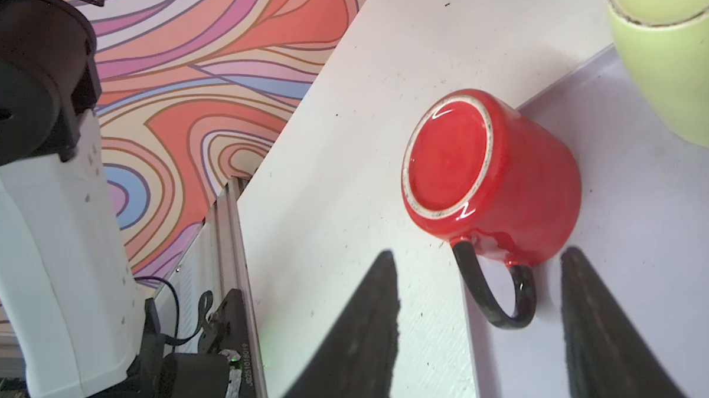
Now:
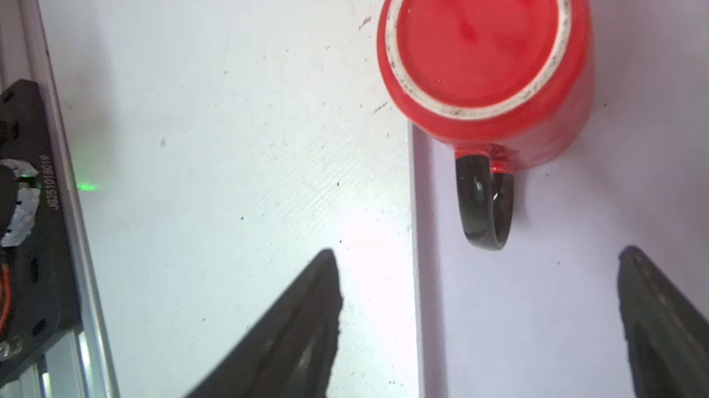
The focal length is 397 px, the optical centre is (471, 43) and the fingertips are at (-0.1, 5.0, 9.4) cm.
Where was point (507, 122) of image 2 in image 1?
[469, 211]
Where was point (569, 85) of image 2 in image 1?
[502, 175]
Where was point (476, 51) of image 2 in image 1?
[450, 172]
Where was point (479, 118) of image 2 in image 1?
[452, 213]
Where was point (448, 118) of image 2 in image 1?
[437, 220]
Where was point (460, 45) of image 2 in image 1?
[441, 172]
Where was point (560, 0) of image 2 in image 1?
[486, 125]
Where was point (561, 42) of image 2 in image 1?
[489, 150]
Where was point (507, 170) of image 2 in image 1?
[520, 262]
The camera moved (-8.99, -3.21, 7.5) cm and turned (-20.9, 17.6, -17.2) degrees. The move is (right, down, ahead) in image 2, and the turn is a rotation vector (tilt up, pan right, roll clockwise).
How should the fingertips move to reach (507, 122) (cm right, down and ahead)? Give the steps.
Same point in image 1: (469, 211)
Lens distortion: small
With the camera's turn undone = (469, 211) rotated by (20.9, -17.6, 17.2) degrees = (320, 37)
Shift in x = 320 - 507 = -187 px
Pixels from centre = 320 - 471 = -151 px
Depth = (focal length × move right - pixels from centre × move ahead) / shift = (397 × (-8.99) - (-151) × 7.5) / (-187) = (-3569.03 - (-1132.5)) / (-187) = -2436.53 / (-187) = 13.0 cm
Right of the camera ≈ 1.2 cm
Down from the camera ≈ 2.4 cm
From the fingertips = (right, down, depth) - fingertips = (1.2, 2.4, 13.0) - (-0.1, 5.0, 9.4) = (1.3, -2.6, 3.6) cm
Between the fingers? no
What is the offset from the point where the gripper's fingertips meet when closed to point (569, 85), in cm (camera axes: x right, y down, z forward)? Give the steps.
Same point in image 1: (502, 175)
Lens distortion: small
With the camera's turn undone = (502, 175) rotated by (20.9, -17.6, 17.2) degrees = (362, 13)
Shift in x = 362 - 569 = -207 px
Pixels from centre = 362 - 471 = -109 px
Depth = (focal length × move right - pixels from centre × move ahead) / shift = (397 × (-8.99) - (-109) × 7.5) / (-207) = (-3569.03 - (-817.5)) / (-207) = -2751.53 / (-207) = 13.3 cm
Right of the camera = (x - centre x) × depth / focal length = (569 - 471) × 13.3 / 397 = 3.3 cm
Down from the camera = (y - centre y) × depth / focal length = (85 - 43) × 13.3 / 397 = 1.4 cm
From the fingertips = (right, down, depth) - fingertips = (3.3, 1.4, 13.3) - (-0.1, 5.0, 9.4) = (3.4, -3.6, 3.9) cm
Between the fingers? no
